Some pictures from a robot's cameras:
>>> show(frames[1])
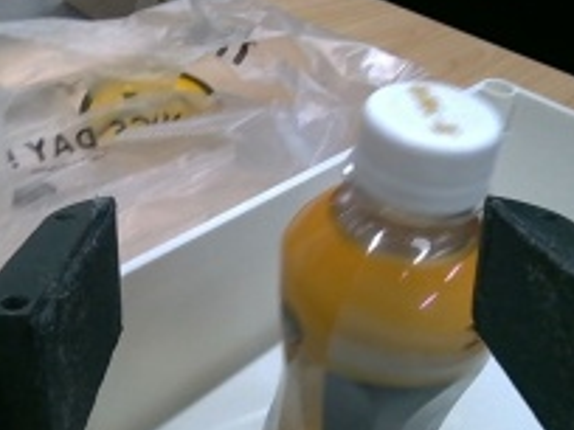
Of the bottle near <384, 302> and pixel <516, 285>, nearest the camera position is pixel <516, 285>.
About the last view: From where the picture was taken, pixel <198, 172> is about 22.9 cm away.
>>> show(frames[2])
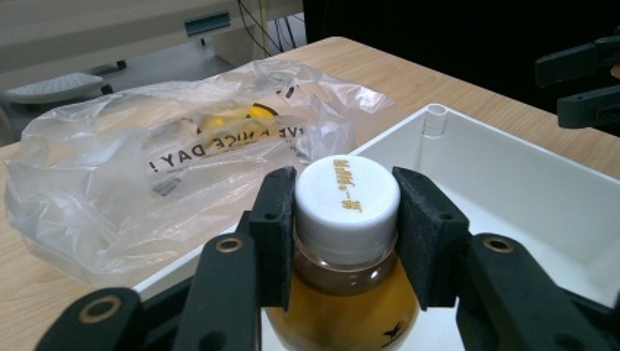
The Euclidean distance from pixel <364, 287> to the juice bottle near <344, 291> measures 0.5 cm.
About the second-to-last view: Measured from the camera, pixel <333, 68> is 37.3 cm away.
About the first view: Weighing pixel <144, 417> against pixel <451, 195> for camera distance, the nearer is pixel <451, 195>.
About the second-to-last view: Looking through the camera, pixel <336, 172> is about 26.9 cm away.
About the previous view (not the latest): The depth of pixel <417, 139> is 12.3 cm.
